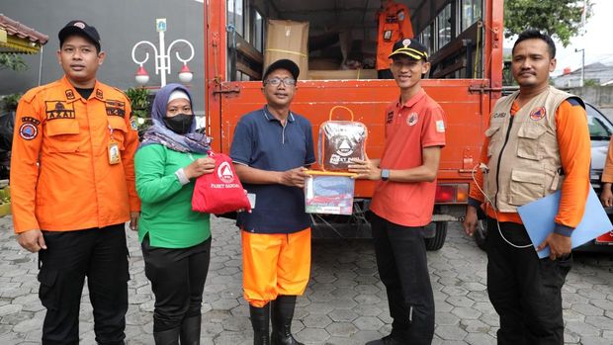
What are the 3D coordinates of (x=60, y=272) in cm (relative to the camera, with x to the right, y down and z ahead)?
(-120, 49, 211)

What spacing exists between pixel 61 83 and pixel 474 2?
3074mm

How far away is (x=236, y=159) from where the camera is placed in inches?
90.7

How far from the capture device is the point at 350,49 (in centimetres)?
612

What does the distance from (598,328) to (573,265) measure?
147 centimetres

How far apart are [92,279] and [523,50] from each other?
7.97 feet

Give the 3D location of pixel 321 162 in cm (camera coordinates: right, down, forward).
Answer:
(8, -5, 232)

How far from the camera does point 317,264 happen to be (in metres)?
4.40

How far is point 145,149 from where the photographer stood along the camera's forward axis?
2049 millimetres

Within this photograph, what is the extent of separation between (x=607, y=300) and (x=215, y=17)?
12.6 feet

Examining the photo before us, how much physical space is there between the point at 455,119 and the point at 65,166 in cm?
245

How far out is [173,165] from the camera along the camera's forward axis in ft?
6.86

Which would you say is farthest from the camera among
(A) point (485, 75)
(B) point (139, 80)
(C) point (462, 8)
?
(B) point (139, 80)

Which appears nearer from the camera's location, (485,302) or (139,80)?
(485,302)

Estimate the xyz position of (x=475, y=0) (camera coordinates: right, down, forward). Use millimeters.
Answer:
(1355, -1383, 3475)

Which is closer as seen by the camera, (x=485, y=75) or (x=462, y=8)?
(x=485, y=75)

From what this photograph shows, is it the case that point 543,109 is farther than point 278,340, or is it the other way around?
point 278,340

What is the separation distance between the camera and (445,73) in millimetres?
4453

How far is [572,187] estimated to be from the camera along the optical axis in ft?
6.10

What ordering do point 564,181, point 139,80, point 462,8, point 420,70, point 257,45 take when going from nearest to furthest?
point 564,181
point 420,70
point 462,8
point 257,45
point 139,80

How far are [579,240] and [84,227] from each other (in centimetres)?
231

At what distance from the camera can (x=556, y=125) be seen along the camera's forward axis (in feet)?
6.31

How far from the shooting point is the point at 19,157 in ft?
6.70
